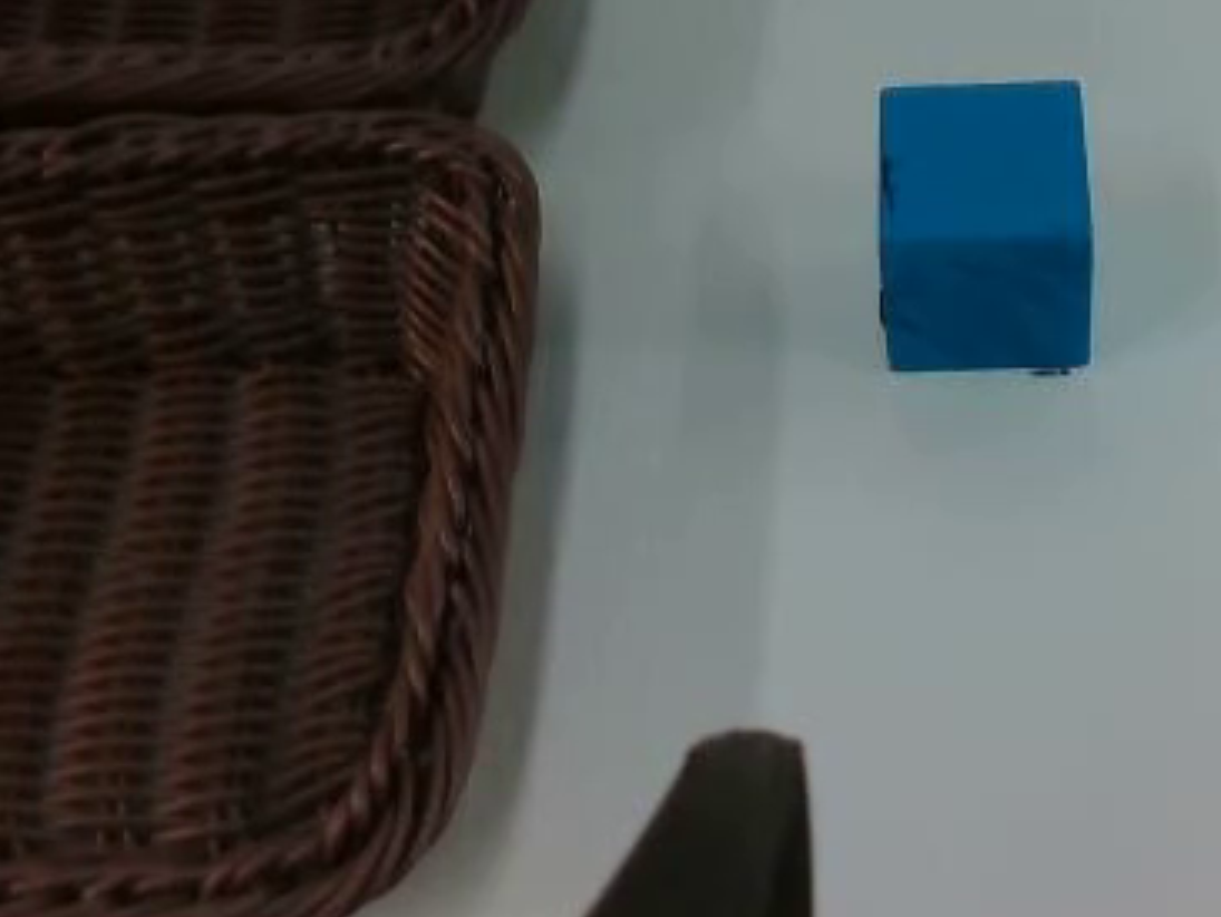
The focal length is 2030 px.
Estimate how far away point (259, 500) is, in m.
0.461
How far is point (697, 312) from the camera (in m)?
0.504
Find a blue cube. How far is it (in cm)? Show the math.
Position in the image: (988, 222)
Edge pixels: (980, 85), (991, 369)
Size in the image = √((991 − 980)² + (369 − 85)²) = 284 px
Physical size ≈ 6.7 cm
Distance = focal length × physical size / size in the image = 2030 × 6.7 / 284 = 47.9 cm
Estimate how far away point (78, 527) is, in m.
0.460
